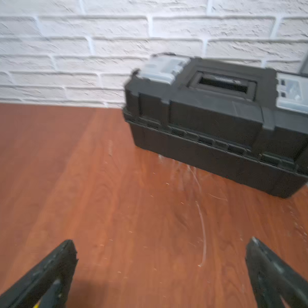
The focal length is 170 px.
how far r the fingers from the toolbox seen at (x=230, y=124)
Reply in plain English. That's about 10.2 inches.
